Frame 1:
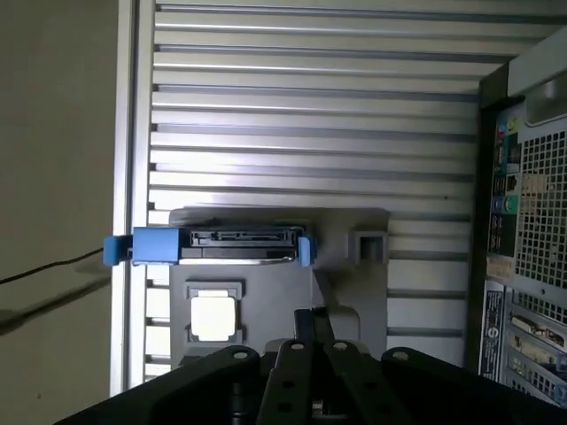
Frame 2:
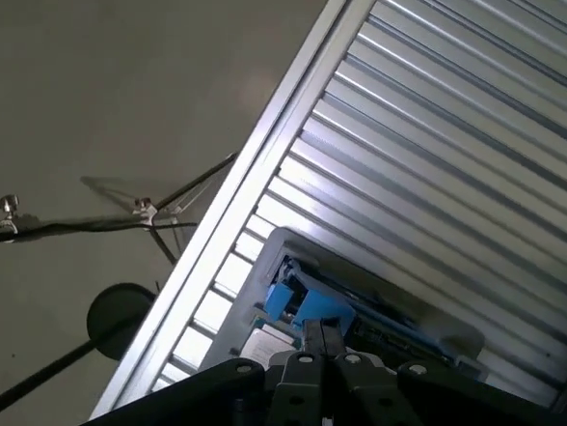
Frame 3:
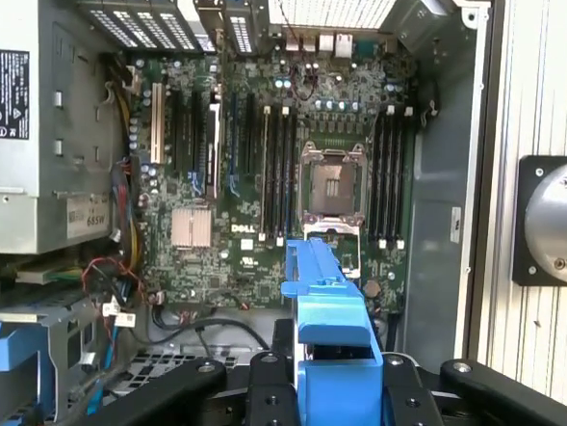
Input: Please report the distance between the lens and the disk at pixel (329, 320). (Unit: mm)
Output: 103 mm
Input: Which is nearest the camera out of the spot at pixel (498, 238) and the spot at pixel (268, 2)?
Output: The spot at pixel (268, 2)
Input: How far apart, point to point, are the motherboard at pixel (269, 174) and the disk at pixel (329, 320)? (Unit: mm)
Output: 341 mm
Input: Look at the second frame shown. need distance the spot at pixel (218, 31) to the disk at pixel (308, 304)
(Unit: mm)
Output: 1156 mm
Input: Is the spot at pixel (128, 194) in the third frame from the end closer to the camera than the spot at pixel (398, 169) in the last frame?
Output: Yes
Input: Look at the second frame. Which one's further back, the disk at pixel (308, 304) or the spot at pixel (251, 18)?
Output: The spot at pixel (251, 18)
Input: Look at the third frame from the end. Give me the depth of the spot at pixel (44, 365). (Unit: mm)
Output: 1186 mm
